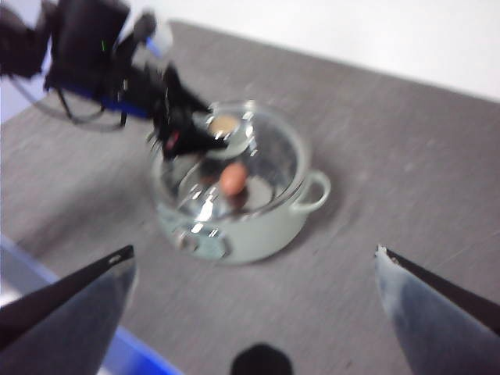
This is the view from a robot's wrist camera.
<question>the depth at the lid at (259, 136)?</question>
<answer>I'd estimate 0.584 meters.</answer>
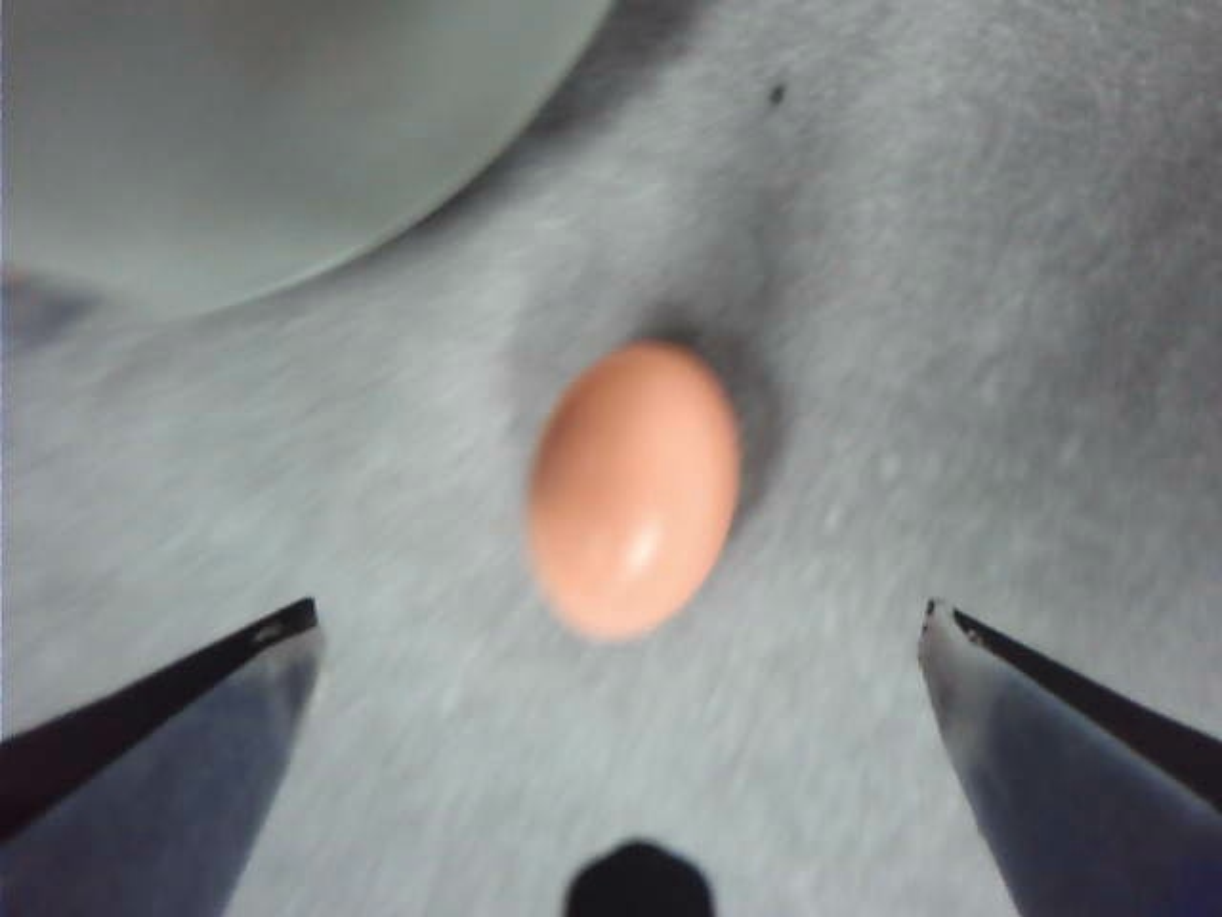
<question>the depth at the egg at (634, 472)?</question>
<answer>I'd estimate 0.167 meters.</answer>
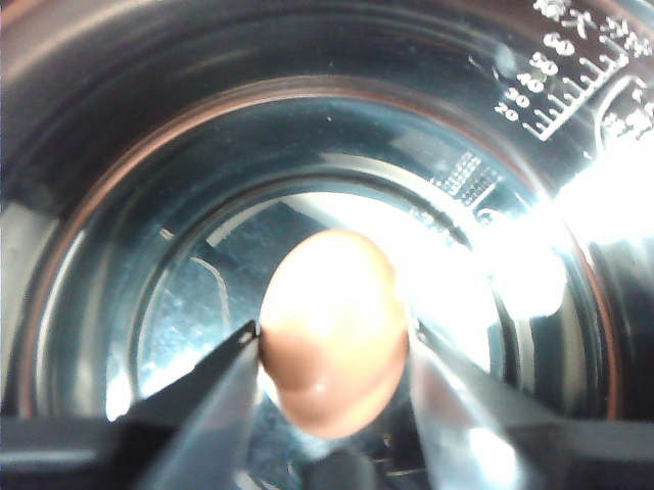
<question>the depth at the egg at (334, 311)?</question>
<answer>I'd estimate 0.121 meters.</answer>
